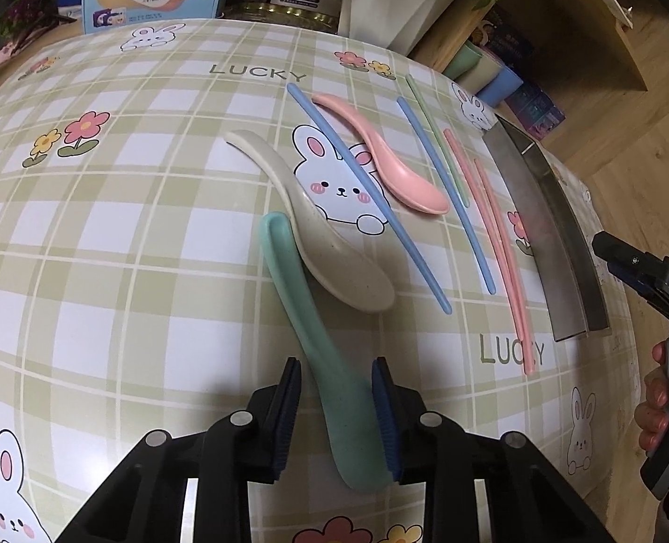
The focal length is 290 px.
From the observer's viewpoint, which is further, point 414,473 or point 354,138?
point 354,138

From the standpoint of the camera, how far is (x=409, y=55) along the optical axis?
393 mm

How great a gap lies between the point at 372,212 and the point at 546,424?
0.744 feet

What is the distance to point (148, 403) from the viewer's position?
0.10 metres

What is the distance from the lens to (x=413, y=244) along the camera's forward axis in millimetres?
184

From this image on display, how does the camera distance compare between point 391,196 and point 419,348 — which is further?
point 391,196

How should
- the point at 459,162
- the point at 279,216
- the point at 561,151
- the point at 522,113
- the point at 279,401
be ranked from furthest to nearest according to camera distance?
the point at 522,113 → the point at 561,151 → the point at 459,162 → the point at 279,216 → the point at 279,401

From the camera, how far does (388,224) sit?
7.28 inches

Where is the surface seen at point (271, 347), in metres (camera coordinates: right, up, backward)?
(-0.029, -0.035, -0.129)

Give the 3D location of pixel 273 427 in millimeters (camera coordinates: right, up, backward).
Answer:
(-17, -43, -70)

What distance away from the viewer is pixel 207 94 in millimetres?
186

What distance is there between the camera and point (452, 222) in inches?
8.34

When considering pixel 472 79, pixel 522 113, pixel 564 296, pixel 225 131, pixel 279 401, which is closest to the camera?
pixel 279 401

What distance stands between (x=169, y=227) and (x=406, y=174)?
0.16 meters

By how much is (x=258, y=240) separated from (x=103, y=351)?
0.10m

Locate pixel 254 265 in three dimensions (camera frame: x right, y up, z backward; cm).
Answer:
(-4.1, 0.3, -14.3)

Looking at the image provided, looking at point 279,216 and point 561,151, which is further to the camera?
point 561,151

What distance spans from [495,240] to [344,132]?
0.16 meters

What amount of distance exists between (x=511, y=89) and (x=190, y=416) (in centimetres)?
68.4

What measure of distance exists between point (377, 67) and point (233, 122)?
237mm

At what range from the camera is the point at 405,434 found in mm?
68

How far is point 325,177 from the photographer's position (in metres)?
0.18

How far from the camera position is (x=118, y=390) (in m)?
0.09
